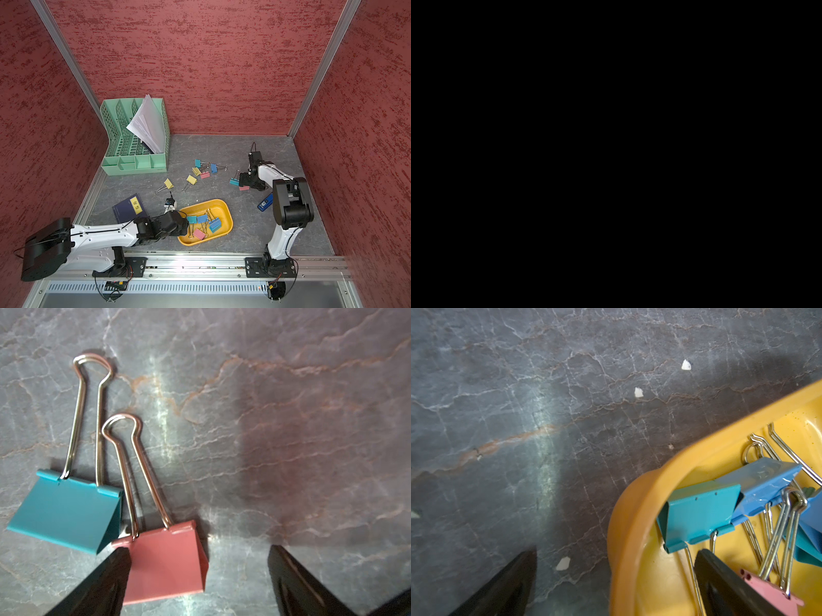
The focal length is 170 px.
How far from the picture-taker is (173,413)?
3.66 inches

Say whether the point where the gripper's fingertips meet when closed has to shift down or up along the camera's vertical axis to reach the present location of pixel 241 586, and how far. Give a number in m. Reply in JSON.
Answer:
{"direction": "down", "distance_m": 0.025}

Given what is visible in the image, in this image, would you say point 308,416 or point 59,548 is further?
point 59,548

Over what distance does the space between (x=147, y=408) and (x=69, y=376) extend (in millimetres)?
48

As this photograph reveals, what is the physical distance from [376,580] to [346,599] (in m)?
0.020

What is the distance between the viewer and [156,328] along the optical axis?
8.5cm

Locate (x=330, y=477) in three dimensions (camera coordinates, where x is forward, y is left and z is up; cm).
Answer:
(9.5, -6.6, -0.8)

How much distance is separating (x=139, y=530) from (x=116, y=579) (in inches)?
1.17

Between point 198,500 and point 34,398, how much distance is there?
0.112 metres

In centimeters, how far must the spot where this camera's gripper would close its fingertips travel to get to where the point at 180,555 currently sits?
1.0

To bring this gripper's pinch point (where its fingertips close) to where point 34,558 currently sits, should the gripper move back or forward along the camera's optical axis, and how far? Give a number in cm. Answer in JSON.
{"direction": "forward", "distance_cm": 2.4}

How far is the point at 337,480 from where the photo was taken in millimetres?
95

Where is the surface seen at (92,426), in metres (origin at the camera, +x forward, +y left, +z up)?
(0.097, 0.066, 0.019)

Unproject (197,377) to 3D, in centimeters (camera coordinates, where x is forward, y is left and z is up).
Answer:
(8.8, 0.4, 4.1)

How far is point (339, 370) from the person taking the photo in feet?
0.277

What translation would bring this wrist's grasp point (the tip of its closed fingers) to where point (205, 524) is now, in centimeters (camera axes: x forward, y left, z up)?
(1.0, -0.5, 1.4)

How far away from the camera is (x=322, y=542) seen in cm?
10.3

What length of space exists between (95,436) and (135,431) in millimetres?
26

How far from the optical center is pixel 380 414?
0.287ft

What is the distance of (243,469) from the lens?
0.097 meters

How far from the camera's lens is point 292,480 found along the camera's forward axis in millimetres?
97

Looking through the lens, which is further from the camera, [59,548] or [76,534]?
[59,548]

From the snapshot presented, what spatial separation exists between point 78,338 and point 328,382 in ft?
0.425

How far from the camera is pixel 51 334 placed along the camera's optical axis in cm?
8.8

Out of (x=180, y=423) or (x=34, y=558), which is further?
(x=34, y=558)
